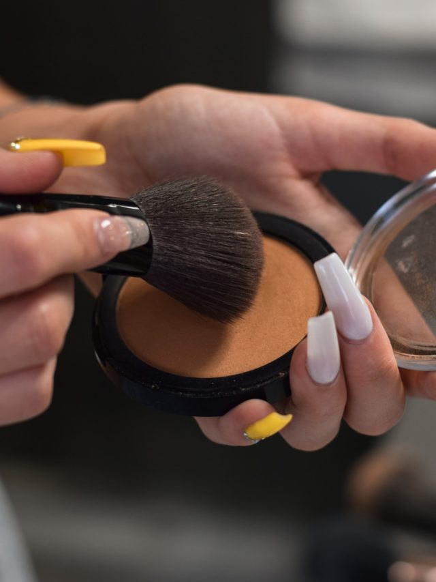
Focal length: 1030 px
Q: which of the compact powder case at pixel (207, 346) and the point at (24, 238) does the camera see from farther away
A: The compact powder case at pixel (207, 346)
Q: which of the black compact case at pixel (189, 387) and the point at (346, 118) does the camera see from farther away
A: The point at (346, 118)
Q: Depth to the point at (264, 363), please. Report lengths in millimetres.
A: 300 mm
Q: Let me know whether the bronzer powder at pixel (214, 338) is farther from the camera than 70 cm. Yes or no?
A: No
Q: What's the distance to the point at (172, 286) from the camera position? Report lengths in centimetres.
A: 30.1 cm
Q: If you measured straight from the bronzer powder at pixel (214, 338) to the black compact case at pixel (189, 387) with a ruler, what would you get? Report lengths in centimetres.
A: 2.3 cm
